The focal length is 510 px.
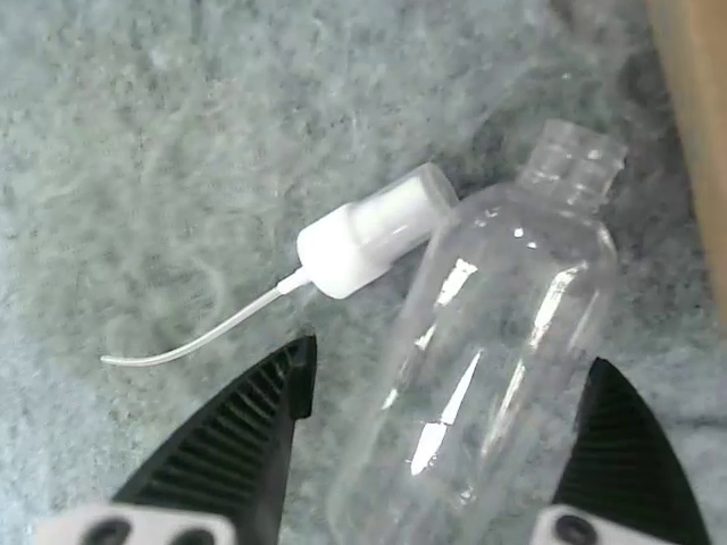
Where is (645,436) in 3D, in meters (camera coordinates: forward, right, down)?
(0.090, 0.048, 0.029)

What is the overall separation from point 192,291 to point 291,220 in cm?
5.4

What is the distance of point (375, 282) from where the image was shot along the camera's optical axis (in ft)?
0.51

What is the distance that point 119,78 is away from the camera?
192 millimetres

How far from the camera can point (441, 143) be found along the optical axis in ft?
0.46

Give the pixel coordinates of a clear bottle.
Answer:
(490, 362)

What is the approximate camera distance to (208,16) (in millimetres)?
169

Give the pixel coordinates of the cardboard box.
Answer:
(693,124)

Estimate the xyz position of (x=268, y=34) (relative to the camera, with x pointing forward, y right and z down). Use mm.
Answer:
(160, -33, -74)

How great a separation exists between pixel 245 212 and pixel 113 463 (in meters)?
0.14

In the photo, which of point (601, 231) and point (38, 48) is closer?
point (601, 231)

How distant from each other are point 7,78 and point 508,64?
220mm

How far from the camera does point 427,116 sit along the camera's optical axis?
0.14 meters

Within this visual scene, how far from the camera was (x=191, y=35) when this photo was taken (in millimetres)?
174

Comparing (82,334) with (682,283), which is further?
(82,334)

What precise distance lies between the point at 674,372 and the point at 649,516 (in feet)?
0.19

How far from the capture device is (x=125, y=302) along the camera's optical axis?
212 millimetres

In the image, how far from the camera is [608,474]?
0.08 meters

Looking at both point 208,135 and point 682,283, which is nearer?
point 682,283
